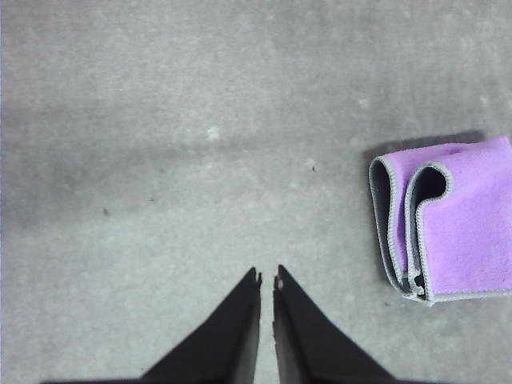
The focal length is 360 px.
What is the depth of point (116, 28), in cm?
24.0
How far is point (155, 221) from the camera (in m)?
0.240
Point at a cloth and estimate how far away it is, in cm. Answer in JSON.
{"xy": [442, 196], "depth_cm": 25.9}
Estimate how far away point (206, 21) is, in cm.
25.9
